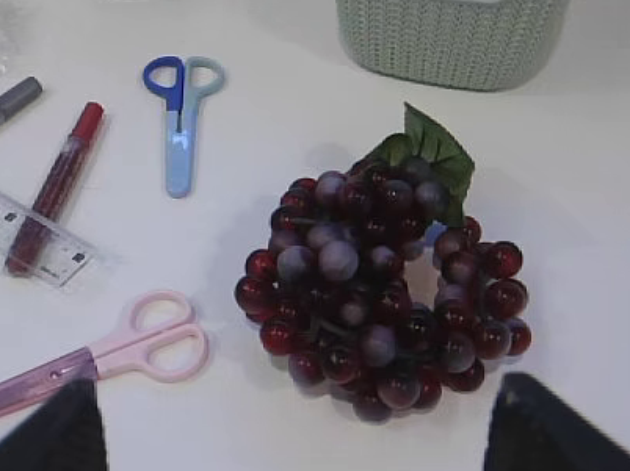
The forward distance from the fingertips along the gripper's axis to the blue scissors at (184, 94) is 39.6 cm.
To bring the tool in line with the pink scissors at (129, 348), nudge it left.
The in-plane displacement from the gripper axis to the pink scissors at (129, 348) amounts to 7.8 cm left and 13.5 cm down.
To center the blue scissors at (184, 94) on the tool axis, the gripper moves 6.4 cm left and 5.0 cm down.
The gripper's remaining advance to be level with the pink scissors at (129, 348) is 22.7 cm.
